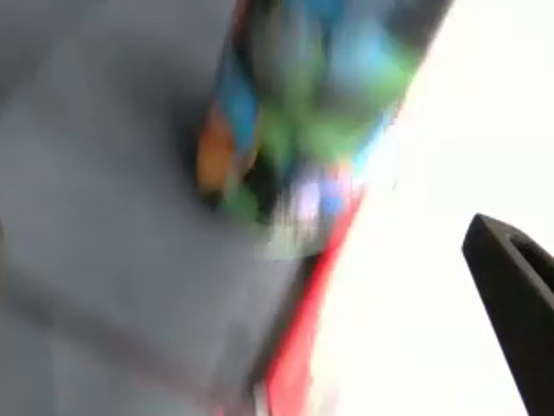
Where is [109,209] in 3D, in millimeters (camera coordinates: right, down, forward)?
(-64, 1, 224)

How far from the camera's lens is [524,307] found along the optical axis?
0.114m

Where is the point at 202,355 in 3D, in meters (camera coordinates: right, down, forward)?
(-0.025, 0.050, 0.200)

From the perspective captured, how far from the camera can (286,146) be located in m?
0.191

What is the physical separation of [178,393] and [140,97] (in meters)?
0.130

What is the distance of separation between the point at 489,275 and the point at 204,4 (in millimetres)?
220

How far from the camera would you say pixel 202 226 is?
229 millimetres

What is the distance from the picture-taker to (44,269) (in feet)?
0.671

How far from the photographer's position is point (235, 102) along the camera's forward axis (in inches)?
7.53

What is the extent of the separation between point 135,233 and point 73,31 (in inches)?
4.33

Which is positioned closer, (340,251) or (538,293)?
(538,293)

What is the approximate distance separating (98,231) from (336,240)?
0.093 metres

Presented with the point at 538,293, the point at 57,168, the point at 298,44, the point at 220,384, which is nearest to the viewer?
the point at 538,293

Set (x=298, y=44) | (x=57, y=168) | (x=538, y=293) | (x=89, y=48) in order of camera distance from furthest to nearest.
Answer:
(x=89, y=48)
(x=57, y=168)
(x=298, y=44)
(x=538, y=293)

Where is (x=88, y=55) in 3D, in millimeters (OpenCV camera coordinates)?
(-84, -68, 264)

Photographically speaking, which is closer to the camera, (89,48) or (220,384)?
(220,384)

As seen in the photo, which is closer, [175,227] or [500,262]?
[500,262]

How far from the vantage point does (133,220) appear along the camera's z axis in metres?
0.224

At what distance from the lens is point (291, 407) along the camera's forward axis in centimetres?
20.9

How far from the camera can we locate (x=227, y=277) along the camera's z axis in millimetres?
219

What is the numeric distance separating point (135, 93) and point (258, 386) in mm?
135

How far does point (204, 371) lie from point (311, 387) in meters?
0.043

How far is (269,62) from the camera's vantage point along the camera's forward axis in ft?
0.566
